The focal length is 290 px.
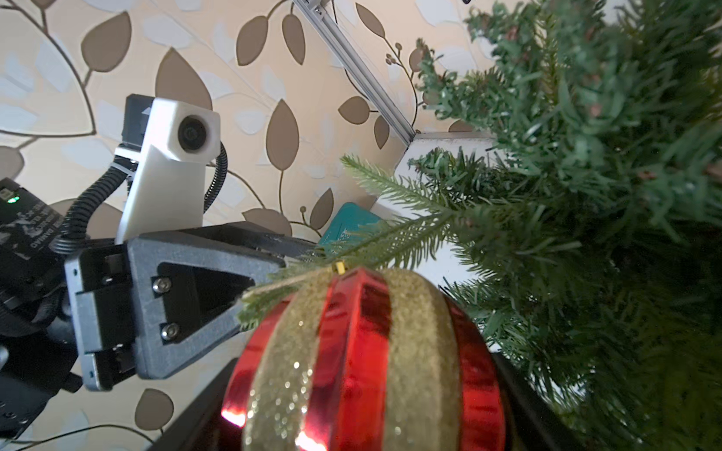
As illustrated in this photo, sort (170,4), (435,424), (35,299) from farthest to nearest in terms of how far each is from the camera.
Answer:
(170,4) > (35,299) > (435,424)

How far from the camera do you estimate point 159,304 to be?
153 millimetres

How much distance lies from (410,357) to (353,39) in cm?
75.9

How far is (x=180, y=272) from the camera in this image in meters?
0.157

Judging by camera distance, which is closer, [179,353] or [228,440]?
[228,440]

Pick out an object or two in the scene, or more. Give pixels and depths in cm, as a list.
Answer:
- red-and-gold striped ball (364, 369): 6.5 cm

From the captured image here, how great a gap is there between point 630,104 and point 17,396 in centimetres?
35.0

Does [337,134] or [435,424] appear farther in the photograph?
[337,134]

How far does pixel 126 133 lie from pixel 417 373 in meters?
0.216

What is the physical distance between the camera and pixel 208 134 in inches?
7.00

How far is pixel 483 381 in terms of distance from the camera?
0.071m

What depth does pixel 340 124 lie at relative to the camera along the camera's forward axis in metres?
0.775

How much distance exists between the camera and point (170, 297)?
6.10 inches

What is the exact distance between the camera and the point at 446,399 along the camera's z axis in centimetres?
6.5

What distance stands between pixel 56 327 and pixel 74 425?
633 mm

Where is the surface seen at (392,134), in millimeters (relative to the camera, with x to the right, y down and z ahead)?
(97, -262, 882)

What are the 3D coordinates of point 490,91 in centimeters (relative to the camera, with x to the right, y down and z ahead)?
(5.2, -5.1, 11.6)

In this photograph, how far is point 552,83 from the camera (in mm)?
96
